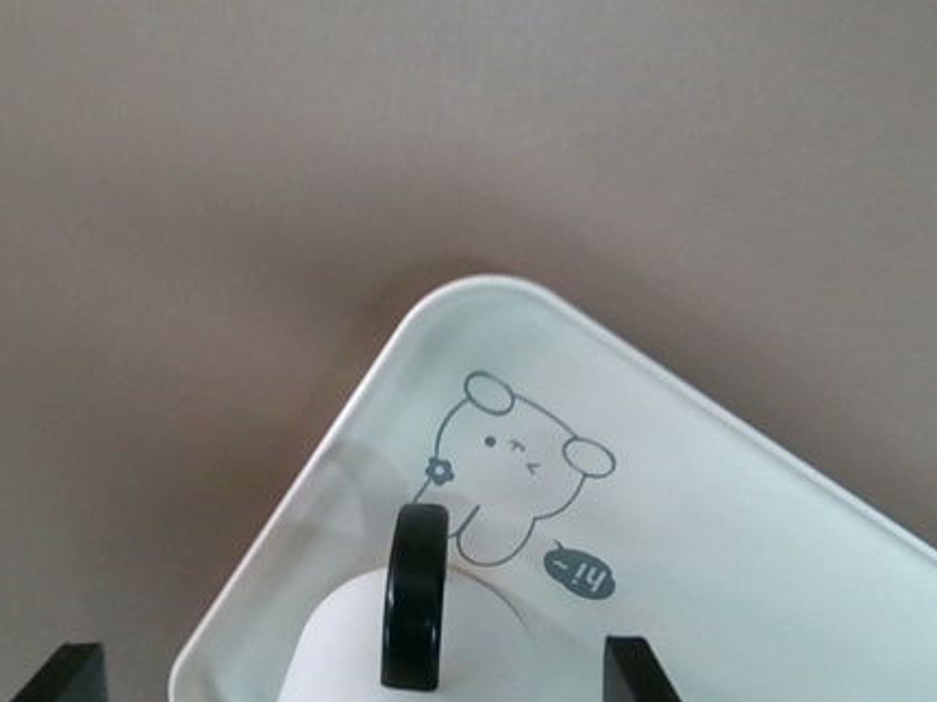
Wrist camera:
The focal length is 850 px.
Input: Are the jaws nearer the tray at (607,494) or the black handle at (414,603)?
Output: black handle
